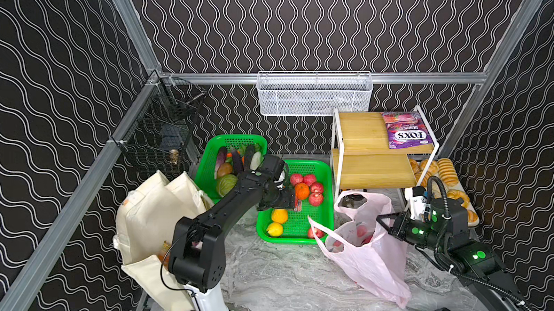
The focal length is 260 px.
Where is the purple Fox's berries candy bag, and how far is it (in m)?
(405, 129), 0.798 m
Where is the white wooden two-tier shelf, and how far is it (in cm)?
(370, 151), 79.0 cm
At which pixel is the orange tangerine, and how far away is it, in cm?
(302, 189), 103.0 cm
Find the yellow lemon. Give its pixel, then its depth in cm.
(274, 229), 92.9 cm
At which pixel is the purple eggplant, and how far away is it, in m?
(221, 156), 1.173 m
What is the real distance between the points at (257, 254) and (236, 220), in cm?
39.0
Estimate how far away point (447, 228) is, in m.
0.534
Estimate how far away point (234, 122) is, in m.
1.132
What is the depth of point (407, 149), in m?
0.785
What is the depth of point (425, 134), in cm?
79.2
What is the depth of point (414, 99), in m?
1.039
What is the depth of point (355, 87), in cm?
95.3
